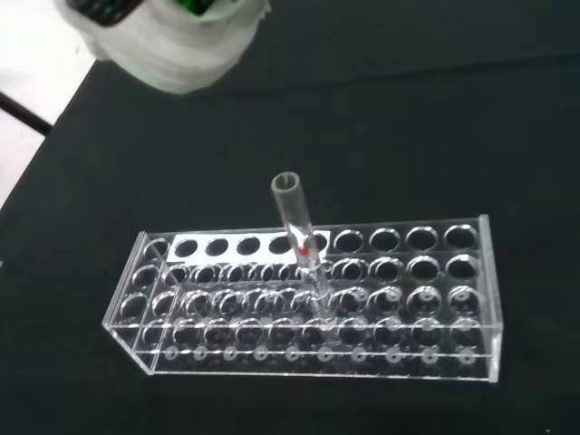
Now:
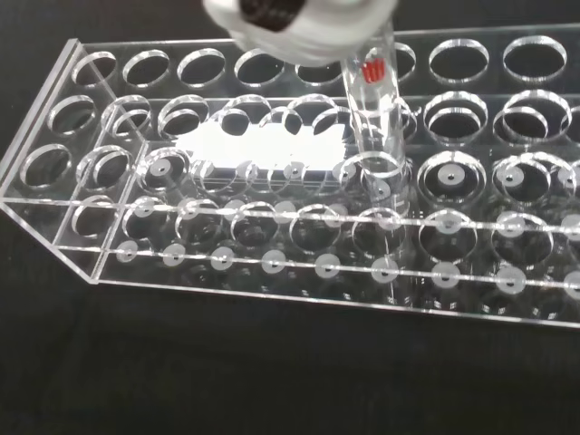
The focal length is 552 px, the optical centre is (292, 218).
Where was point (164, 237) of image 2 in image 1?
[195, 342]
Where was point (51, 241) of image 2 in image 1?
[131, 348]
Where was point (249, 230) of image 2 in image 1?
[246, 335]
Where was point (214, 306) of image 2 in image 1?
[227, 382]
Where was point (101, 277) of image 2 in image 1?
[156, 370]
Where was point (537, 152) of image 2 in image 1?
[392, 286]
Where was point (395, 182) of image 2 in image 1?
[325, 304]
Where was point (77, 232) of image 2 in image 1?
[145, 342]
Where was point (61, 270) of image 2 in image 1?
[129, 367]
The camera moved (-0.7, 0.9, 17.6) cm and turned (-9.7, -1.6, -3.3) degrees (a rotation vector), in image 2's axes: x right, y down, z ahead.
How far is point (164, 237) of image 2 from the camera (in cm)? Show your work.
In image 1: (195, 342)
Lens distortion: small
Corrected for the turn = (195, 342) rotated by (9.7, 1.6, 3.3) degrees = (209, 241)
Parallax in x = 209 - 164 = 45 px
Pixels from centre = 209 - 292 = -83 px
Depth = (focal length · move right - pixels from centre · move ahead) / parallax = (552 · (-0.7) - (-83) · 17.6) / 45 = (-386.4 - (-1460.8)) / 45 = 1074.4 / 45 = 23.9 cm
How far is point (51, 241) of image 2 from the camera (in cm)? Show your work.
In image 1: (131, 348)
Lens distortion: small
Corrected for the turn = (131, 348) rotated by (9.7, 1.6, 3.3) degrees = (147, 243)
Parallax in x = 147 - 51 = 96 px
Pixels from centre = 147 - 292 = -145 px
Depth = (focal length · move right - pixels from centre · move ahead) / parallax = (552 · (-0.7) - (-145) · 17.6) / 96 = (-386.4 - (-2552)) / 96 = 2165.6 / 96 = 22.6 cm
